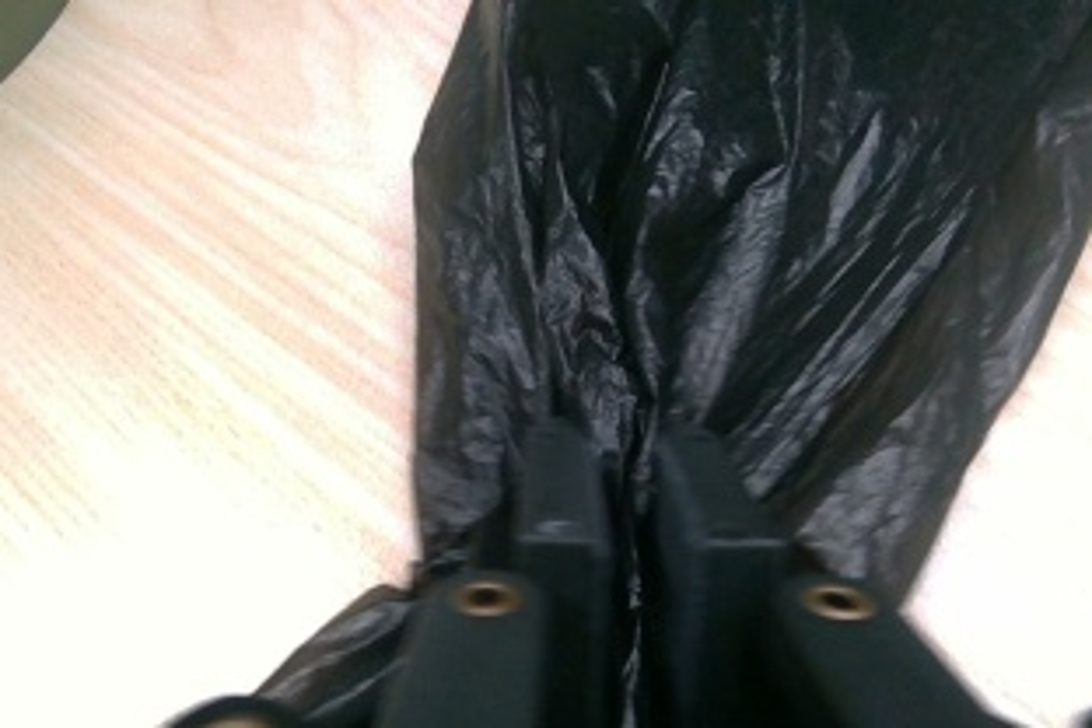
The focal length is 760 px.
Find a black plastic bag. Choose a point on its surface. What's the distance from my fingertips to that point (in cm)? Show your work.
Where the fingertips would meet: at (598, 464), depth ≈ 11.2 cm
Black plastic bag: at (757, 194), depth ≈ 11.6 cm
Forward = object depth − fingertip depth = 11.6 − 11.2 = 0.4 cm
Right of the fingertips ≈ 2.5 cm
Down from the fingertips ≈ -4.1 cm
Distance = √(forward² + right² + down²) = √(0.4² + 2.5² + (-4.1)²) = 4.8 cm
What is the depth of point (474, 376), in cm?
10.1
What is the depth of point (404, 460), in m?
0.109
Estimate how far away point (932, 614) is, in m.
0.104
